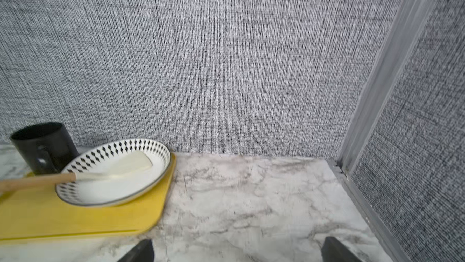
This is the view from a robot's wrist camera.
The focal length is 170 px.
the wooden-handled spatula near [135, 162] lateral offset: Left 0.245 m
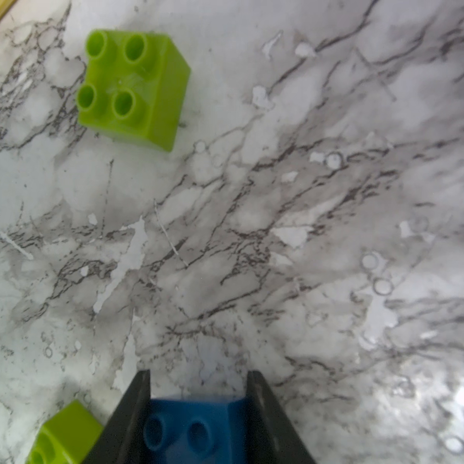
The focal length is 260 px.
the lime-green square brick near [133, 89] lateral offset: Left 0.020 m
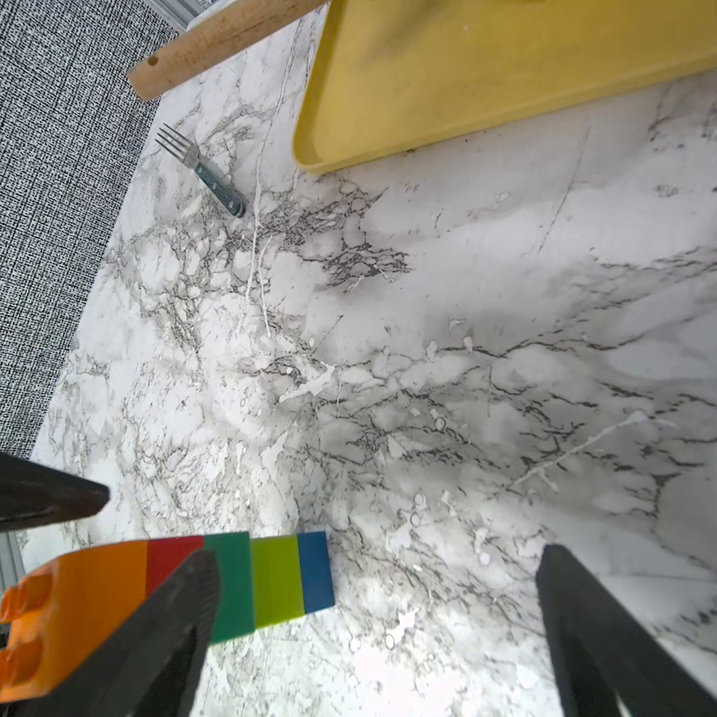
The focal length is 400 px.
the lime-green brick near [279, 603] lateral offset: Left 0.041 m
